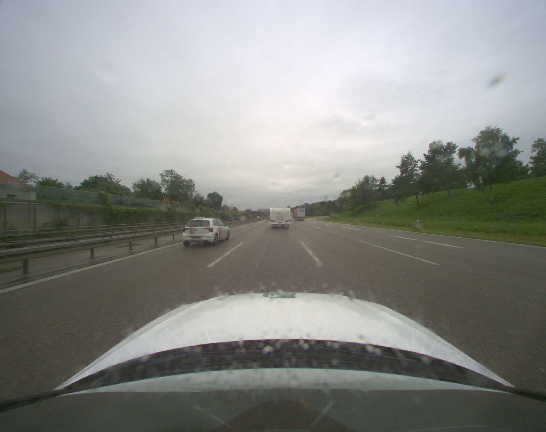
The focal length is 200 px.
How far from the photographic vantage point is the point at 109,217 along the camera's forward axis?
109ft

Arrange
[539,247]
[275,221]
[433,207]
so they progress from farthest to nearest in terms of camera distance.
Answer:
[433,207] > [275,221] > [539,247]

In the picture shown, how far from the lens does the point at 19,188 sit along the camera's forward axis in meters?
28.7

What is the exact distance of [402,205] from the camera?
46020 mm

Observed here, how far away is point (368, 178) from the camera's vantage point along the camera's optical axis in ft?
191

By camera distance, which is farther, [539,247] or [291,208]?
[291,208]

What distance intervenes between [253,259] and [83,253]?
24.8 ft

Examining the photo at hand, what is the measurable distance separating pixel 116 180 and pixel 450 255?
8182cm

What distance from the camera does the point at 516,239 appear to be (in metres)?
11.1

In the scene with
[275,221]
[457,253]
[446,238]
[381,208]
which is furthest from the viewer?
[381,208]

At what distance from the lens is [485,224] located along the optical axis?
17.3m

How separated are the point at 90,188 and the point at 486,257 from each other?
57668mm

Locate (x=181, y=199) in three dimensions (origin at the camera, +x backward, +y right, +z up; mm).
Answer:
(-64790, -30205, 4817)

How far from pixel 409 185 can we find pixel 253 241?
120 ft

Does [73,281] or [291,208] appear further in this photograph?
[291,208]

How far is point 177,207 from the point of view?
58.5 meters

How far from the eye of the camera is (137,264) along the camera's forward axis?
659cm

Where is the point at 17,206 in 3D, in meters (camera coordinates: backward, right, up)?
(-22.14, -28.09, 0.90)

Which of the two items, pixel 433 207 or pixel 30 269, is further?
pixel 433 207

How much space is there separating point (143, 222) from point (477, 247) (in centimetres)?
4876

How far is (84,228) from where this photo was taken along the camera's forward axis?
29526 millimetres

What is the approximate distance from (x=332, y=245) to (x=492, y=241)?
896cm

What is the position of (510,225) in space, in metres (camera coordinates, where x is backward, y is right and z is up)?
(-15.28, 17.44, -0.79)
